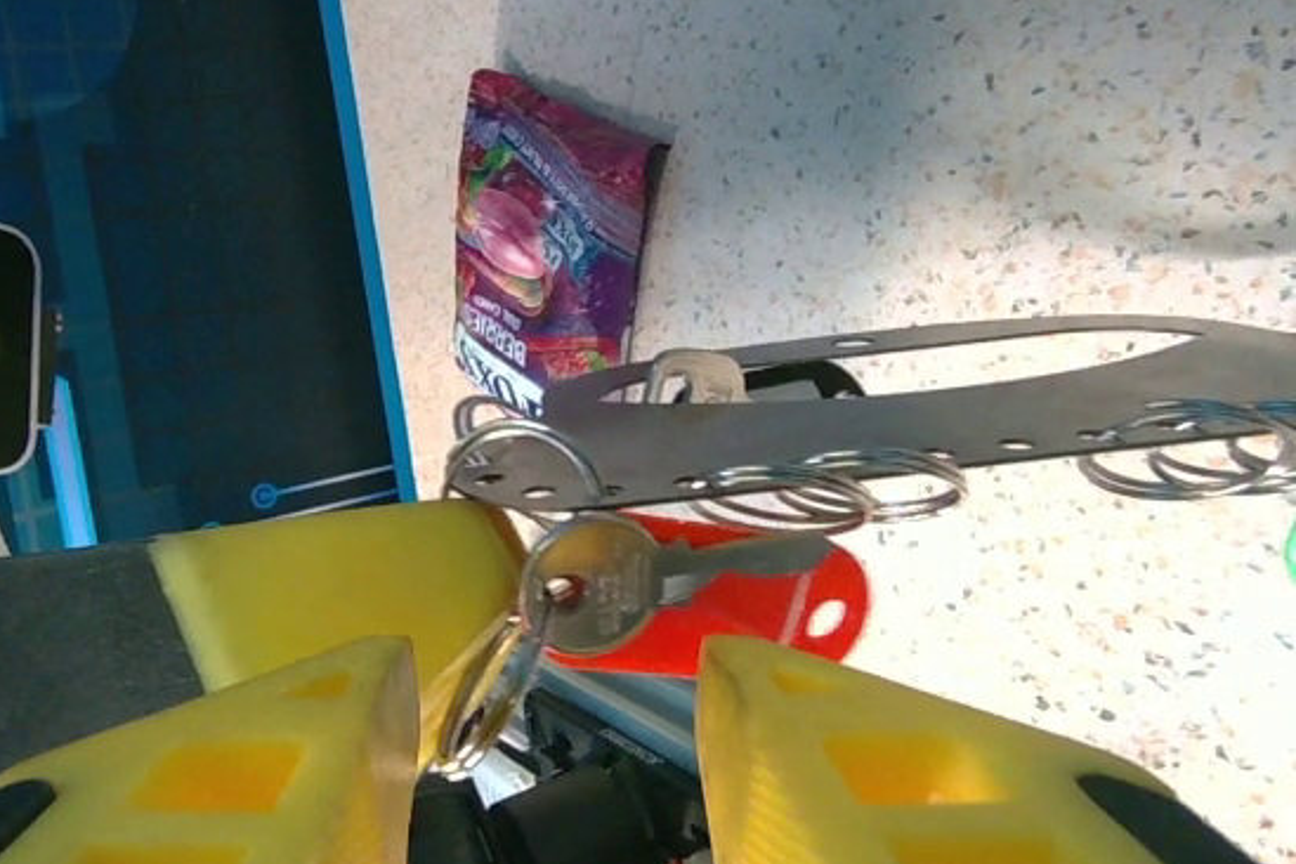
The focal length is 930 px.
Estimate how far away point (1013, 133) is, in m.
0.215
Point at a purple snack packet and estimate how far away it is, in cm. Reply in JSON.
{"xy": [546, 249], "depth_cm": 36.7}
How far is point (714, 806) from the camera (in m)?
0.088
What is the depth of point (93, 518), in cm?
59.6
